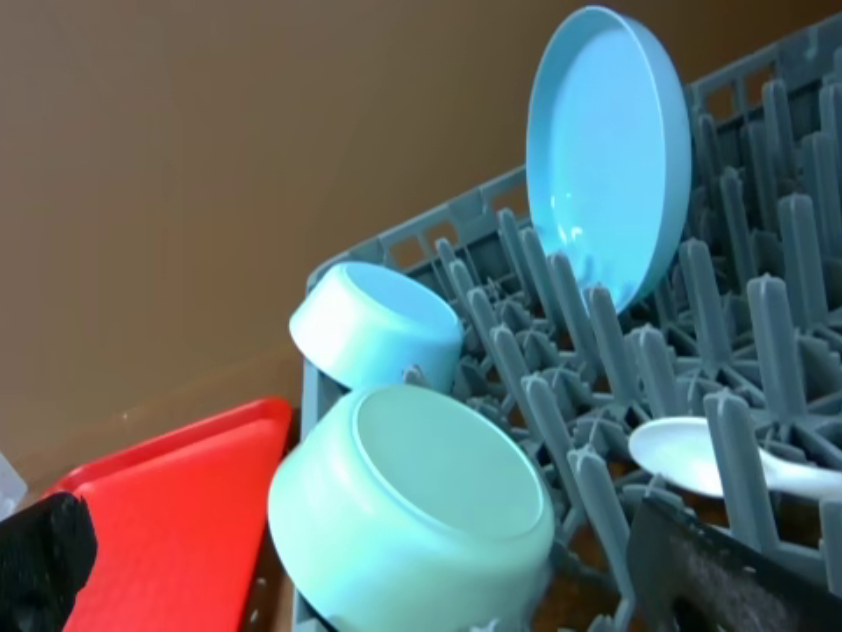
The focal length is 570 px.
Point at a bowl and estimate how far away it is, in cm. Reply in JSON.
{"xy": [414, 520], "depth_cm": 18.9}
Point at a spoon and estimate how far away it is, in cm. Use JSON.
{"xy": [670, 441], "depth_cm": 25.2}
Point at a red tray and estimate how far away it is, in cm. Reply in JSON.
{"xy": [176, 492], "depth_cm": 48.2}
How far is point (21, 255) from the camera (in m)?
0.602
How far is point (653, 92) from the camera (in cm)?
26.6
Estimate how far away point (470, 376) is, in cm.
38.6
